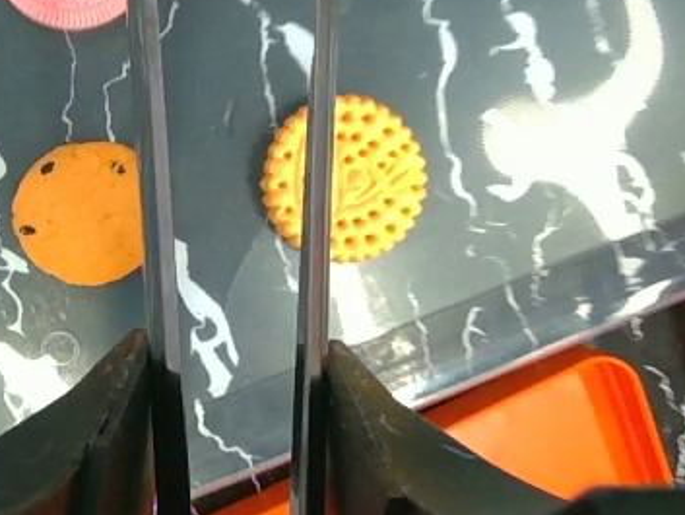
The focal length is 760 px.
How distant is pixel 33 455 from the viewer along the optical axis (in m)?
0.08

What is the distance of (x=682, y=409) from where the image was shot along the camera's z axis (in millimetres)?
274

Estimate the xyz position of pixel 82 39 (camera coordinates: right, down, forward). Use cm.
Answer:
(-7.5, -6.3, 21.0)

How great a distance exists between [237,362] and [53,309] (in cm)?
5.8

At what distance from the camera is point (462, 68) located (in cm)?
23.9

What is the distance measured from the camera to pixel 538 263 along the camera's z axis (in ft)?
0.83

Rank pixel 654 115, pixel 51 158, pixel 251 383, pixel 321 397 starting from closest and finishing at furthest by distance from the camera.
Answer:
pixel 321 397 < pixel 51 158 < pixel 251 383 < pixel 654 115

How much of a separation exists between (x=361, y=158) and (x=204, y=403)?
0.09 meters

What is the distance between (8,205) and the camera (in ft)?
0.69

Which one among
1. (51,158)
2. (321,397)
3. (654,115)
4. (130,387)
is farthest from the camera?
(654,115)

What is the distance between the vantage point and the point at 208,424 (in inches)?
9.16

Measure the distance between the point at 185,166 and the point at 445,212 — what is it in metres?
0.08

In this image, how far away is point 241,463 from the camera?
9.32 inches

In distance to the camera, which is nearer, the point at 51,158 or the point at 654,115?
the point at 51,158

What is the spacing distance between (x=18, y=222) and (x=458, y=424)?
0.15 meters

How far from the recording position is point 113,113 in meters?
0.21

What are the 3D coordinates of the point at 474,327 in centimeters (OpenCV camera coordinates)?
(4.2, 2.2, 25.0)

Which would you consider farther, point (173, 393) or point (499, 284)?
point (499, 284)

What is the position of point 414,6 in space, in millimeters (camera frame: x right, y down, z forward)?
(21, -76, 233)

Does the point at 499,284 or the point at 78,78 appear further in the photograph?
the point at 499,284

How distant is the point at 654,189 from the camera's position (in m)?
0.26

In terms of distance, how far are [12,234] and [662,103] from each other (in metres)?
0.21

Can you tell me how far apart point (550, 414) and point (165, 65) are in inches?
6.59
